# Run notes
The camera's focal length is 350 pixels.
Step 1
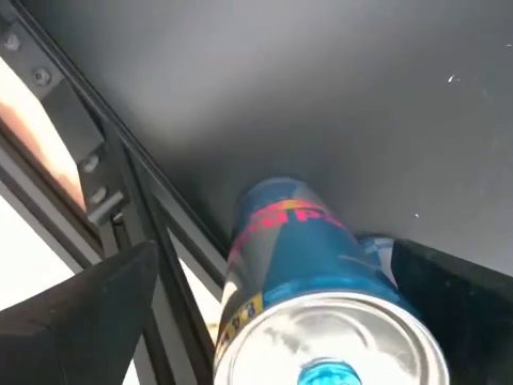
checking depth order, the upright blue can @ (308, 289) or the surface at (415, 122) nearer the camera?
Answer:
The upright blue can @ (308, 289).
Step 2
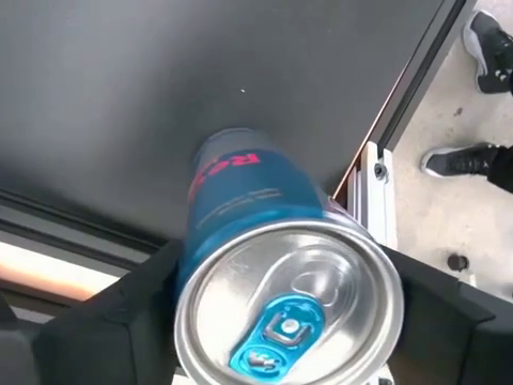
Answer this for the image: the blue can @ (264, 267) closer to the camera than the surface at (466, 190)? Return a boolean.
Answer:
True
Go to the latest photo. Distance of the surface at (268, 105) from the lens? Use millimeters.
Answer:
About 194 mm.
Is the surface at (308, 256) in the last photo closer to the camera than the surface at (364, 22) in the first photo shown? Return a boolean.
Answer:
True
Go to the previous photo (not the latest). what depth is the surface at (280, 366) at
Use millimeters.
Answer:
About 78 mm.
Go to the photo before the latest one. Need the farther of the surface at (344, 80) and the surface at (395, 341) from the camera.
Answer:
The surface at (344, 80).
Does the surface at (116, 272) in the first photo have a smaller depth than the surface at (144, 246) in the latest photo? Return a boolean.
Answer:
True
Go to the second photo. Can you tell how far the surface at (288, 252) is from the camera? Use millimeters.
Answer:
About 72 mm.
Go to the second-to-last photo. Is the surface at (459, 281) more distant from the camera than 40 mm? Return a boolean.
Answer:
True
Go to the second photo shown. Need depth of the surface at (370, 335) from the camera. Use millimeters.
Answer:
About 80 mm.
